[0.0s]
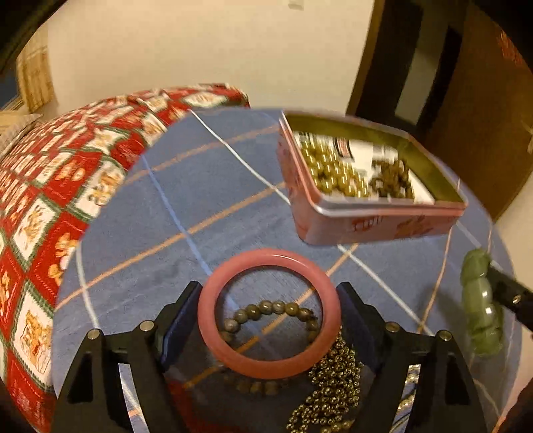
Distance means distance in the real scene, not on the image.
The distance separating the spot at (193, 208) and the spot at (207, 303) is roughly 8.5cm.
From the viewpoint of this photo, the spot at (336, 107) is 112.7cm away.
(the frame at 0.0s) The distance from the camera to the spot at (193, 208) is 15.8cm.
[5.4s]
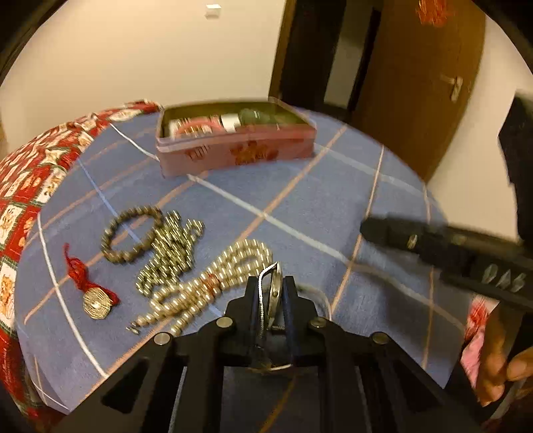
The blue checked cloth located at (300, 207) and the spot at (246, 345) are 15.2cm apart.
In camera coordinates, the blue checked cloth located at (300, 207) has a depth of 19.9cm.
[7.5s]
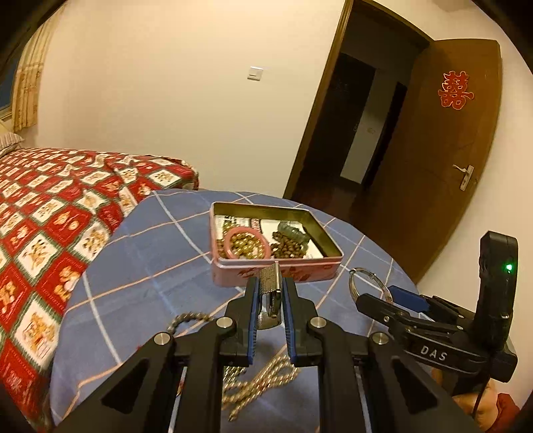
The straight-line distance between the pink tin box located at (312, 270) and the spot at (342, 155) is 310.2cm.
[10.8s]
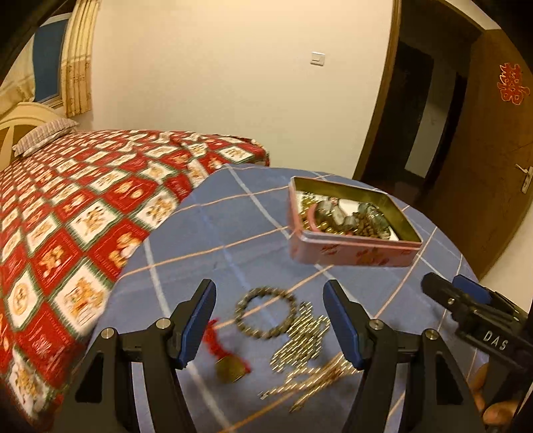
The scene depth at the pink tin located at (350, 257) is 24.3cm.
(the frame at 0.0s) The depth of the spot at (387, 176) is 19.8cm.
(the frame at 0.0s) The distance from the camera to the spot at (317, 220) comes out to 13.1cm.
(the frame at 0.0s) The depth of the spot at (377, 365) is 5.6cm.
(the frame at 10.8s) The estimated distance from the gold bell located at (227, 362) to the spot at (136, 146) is 62.7cm.
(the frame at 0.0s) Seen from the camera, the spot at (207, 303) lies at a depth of 10.2cm.
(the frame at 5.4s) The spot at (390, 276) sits 15.1cm from the camera.
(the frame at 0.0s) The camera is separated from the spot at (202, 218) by 15.5cm.
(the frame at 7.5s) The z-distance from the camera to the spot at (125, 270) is 22.0cm.
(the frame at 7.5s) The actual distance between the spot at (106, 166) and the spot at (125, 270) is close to 42.0cm.
